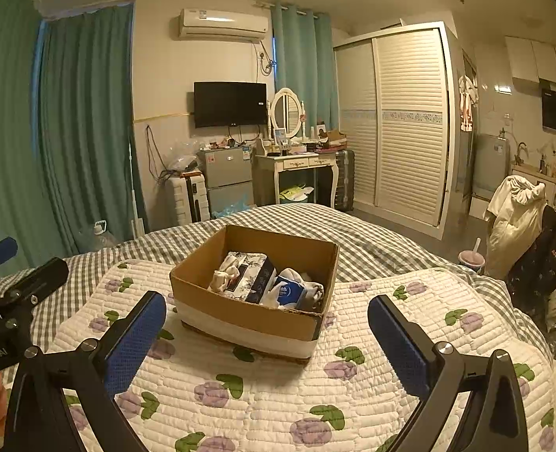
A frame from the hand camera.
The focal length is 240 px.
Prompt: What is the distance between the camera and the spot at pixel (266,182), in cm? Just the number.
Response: 222.0

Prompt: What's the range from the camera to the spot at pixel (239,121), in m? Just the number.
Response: 2.140

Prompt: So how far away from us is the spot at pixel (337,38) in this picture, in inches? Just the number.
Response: 94.0

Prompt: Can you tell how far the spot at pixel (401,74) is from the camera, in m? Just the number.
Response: 1.805

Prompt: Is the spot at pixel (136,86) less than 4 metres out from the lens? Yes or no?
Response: yes

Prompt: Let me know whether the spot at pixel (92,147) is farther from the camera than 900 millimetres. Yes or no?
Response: yes

